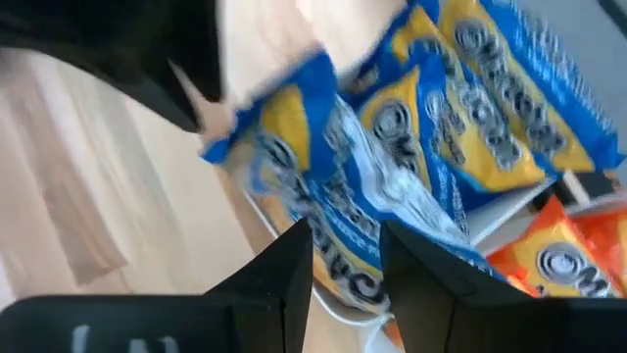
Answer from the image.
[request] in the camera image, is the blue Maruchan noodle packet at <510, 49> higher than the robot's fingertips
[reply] Yes.
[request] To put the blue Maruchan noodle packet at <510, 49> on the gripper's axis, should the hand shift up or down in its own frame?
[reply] To aim directly at the blue Maruchan noodle packet at <510, 49>, the end effector must shift, in its own frame, up.
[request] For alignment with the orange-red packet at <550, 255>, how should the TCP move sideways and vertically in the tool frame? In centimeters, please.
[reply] 12.4 centimeters to the right and 5.0 centimeters down in the gripper frame.
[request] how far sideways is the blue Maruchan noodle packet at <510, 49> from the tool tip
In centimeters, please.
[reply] My estimate is 9.7 centimeters to the right.
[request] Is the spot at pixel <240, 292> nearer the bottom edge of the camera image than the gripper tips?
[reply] Yes.
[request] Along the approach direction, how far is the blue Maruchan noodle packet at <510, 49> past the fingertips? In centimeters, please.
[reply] It's 9.5 centimeters.
